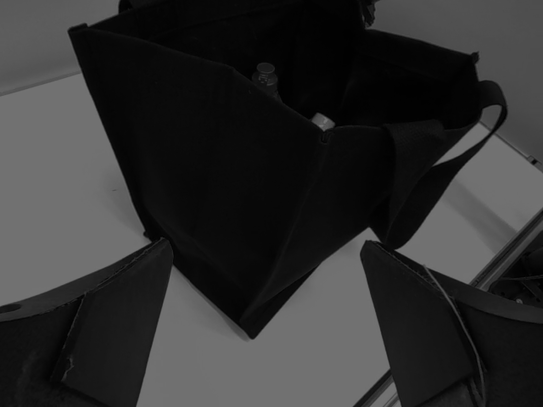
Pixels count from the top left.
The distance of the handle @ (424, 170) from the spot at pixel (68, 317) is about 23.6 centimetres.
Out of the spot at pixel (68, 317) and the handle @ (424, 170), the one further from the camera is the handle @ (424, 170).
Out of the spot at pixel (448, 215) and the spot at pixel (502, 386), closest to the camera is the spot at pixel (502, 386).
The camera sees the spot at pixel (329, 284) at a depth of 46.2 centimetres.
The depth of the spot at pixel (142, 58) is 22.3 centimetres.
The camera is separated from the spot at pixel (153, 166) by 30.3 centimetres.
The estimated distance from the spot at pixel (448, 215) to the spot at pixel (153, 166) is 48.5 centimetres.
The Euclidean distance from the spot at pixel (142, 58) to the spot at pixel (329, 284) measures 36.0 centimetres.
